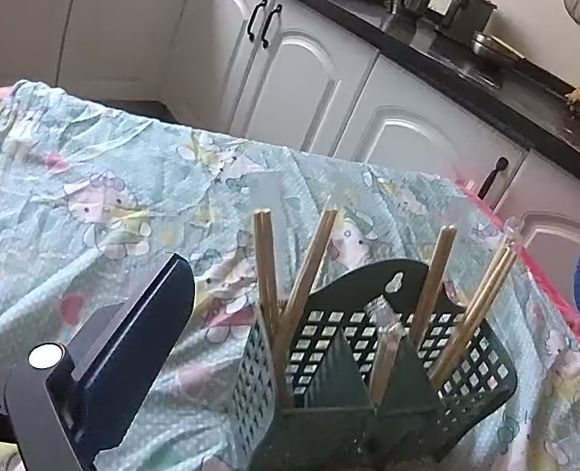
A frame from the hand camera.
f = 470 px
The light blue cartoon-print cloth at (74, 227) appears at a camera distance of 42.7 cm.
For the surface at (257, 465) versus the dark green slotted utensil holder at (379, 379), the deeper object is the surface at (257, 465).
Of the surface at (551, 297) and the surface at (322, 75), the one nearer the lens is the surface at (551, 297).
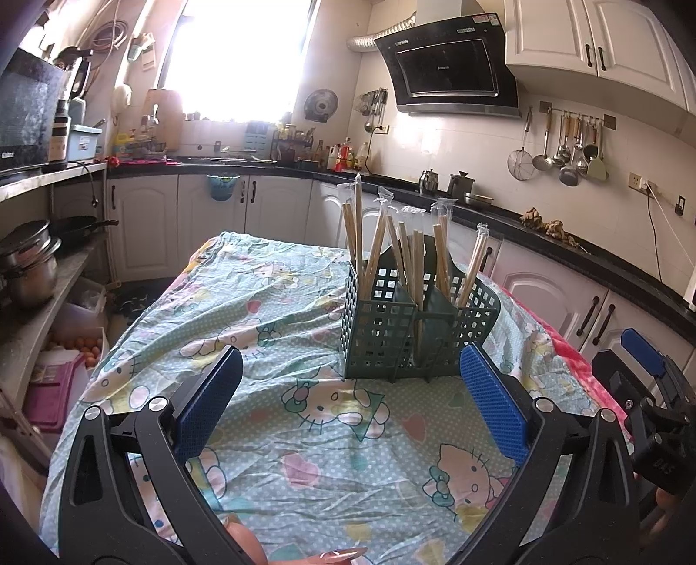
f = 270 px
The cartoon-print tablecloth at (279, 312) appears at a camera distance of 39.6 cm.
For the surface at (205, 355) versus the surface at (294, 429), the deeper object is the surface at (205, 355).
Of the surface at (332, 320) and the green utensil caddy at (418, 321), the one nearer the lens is the green utensil caddy at (418, 321).
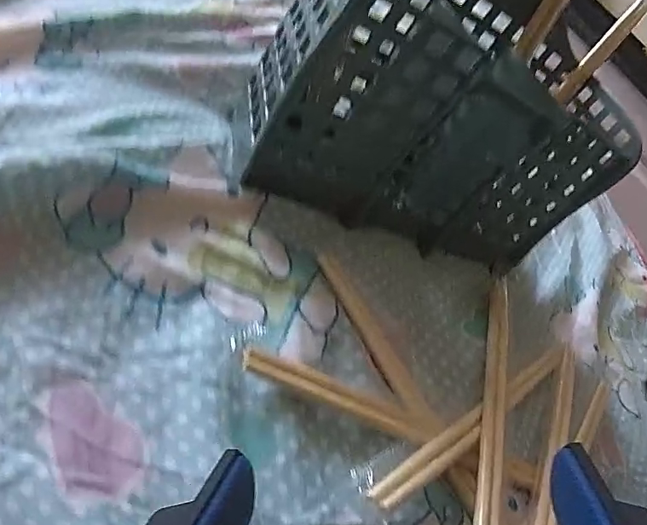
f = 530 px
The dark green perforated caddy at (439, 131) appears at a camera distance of 21.7 cm.
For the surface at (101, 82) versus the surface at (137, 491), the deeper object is the surface at (101, 82).
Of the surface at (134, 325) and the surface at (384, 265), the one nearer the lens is the surface at (134, 325).
